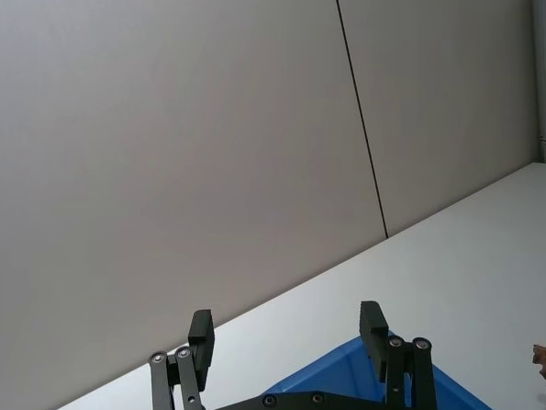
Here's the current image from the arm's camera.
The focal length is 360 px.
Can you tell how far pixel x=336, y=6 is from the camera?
Looks like 57.7 cm.
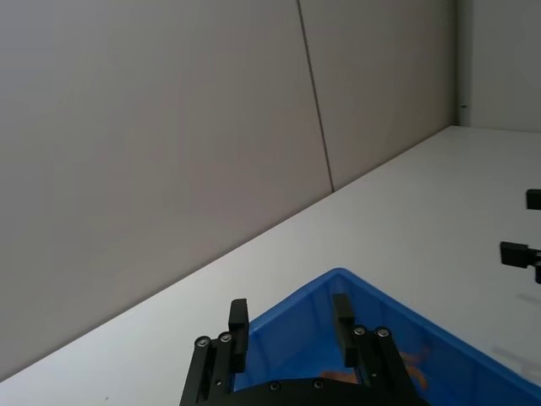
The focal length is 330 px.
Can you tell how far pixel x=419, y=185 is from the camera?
Looks like 65.2 cm.
